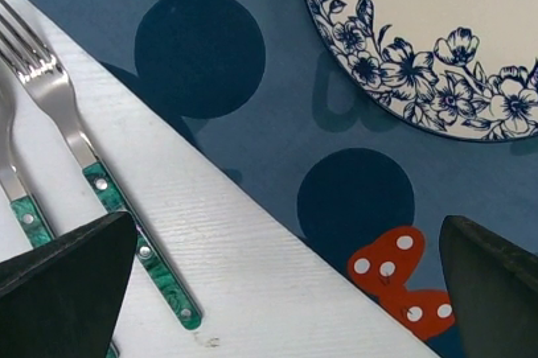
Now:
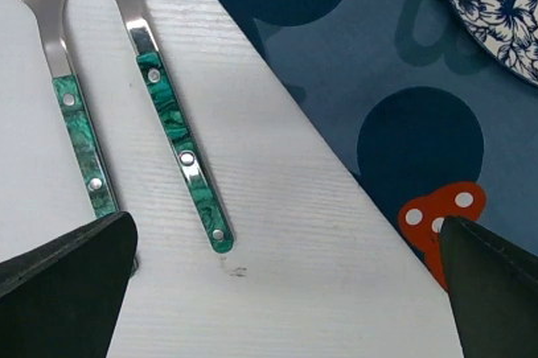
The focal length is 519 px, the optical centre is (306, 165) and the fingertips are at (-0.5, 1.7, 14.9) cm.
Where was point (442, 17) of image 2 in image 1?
[350, 87]
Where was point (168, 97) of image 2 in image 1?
[117, 200]
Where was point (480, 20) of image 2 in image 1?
[383, 86]
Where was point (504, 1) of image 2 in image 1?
[403, 63]
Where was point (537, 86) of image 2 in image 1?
[444, 135]
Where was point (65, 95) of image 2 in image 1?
[24, 215]
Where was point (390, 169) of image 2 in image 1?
[332, 227]
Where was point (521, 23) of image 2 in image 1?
[422, 79]
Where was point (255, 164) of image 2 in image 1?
[209, 244]
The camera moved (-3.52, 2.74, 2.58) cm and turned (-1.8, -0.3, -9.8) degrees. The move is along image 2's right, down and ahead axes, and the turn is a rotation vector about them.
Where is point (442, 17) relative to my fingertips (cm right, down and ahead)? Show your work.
Match in image 1: (350, 87)
Lens distortion: small
Without the rotation = (350, 87) rotated by (1.8, 0.3, 9.8) degrees = (367, 79)
Shift in x = 367 - 442 = -75 px
Pixels from centre = 367 - 306 = 61 px
Depth = (focal length · move right - pixels from centre · move ahead) / shift = (519 · (-3.52) - 61 · 2.58) / (-75) = (-1826.88 - 157.38) / (-75) = -1984.26 / (-75) = 26.5 cm
Right of the camera = (x - centre x) · depth / focal length = (442 - 306) · 26.5 / 519 = 6.9 cm
Down from the camera = (y - centre y) · depth / focal length = (17 - 165) · 26.5 / 519 = -7.6 cm
From the fingertips = (right, down, depth) - fingertips = (6.9, -7.6, 26.5) - (-0.5, 1.7, 14.9) = (7.4, -9.3, 11.6) cm
Would closing now pinch that exact spot? no
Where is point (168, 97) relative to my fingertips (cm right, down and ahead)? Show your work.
Match in image 1: (117, 200)
Lens distortion: small
Without the rotation = (117, 200) rotated by (1.8, 0.3, 9.8) degrees = (118, 151)
Shift in y = 151 - 97 = 54 px
Pixels from centre = 151 - 165 = -14 px
Depth = (focal length · move down - pixels from centre · move ahead) / shift = (519 · 2.74 - (-14) · 2.58) / 54 = (1422.06 - (-36.12)) / 54 = 1458.18 / 54 = 27.0 cm
Right of the camera = (x - centre x) · depth / focal length = (168 - 306) · 27.0 / 519 = -7.2 cm
Down from the camera = (y - centre y) · depth / focal length = (97 - 165) · 27.0 / 519 = -3.5 cm
From the fingertips = (right, down, depth) - fingertips = (-7.2, -3.5, 27.0) - (-0.5, 1.7, 14.9) = (-6.7, -5.2, 12.1) cm
Would closing now pinch that exact spot? no
